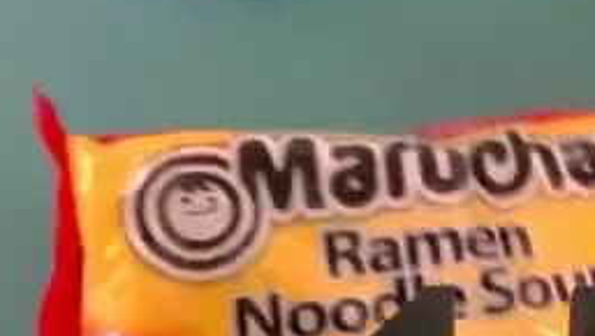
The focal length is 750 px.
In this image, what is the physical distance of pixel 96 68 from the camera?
16.9cm

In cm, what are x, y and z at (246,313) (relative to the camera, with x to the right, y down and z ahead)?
(-0.7, 2.3, 11.9)

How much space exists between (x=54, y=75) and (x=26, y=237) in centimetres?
3.4

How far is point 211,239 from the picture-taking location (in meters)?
0.121

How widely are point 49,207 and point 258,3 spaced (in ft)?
0.200

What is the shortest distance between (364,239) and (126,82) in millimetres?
72

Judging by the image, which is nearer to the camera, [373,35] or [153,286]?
[153,286]

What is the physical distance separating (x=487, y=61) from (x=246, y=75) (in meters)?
0.054

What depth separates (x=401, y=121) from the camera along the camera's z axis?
16.5 cm

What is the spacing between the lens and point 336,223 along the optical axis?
121mm

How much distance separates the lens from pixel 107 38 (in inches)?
6.73

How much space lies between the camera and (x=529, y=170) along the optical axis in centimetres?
12.3

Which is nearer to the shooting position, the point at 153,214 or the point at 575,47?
the point at 153,214

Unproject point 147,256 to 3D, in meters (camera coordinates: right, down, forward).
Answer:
(-0.022, 0.014, 0.121)

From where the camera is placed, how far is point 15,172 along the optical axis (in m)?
0.163

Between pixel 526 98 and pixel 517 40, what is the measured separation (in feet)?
0.048

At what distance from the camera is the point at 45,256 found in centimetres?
15.8

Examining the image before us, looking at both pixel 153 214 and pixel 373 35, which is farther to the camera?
pixel 373 35

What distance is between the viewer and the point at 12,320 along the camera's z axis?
6.07 inches

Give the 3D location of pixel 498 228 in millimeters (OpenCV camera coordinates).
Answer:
(34, 10, 121)
